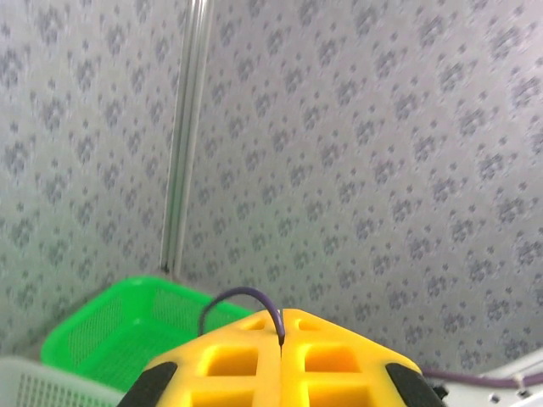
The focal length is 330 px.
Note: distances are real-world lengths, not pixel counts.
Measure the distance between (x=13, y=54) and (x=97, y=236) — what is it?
0.37 meters

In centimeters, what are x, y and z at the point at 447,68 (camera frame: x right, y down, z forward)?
(30.1, -23.8, 57.7)

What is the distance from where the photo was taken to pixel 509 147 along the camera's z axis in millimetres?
571

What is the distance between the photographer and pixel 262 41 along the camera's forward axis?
698 mm

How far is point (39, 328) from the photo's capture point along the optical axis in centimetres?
64.0

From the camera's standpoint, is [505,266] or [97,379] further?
[505,266]

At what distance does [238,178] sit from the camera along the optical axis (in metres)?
0.81

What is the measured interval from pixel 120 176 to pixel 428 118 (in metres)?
0.62

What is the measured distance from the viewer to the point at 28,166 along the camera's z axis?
0.52 meters

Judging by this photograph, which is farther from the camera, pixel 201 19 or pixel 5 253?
pixel 201 19

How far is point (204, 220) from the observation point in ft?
2.90

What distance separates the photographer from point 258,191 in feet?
2.61

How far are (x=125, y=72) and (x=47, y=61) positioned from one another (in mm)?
147

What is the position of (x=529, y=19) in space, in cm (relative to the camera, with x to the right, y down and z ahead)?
(39.7, -28.9, 51.5)

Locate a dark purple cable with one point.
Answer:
(233, 293)

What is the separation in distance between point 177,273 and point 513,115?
86.9 cm

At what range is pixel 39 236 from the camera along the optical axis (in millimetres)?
577

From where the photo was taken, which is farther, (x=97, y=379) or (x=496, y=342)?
(x=496, y=342)
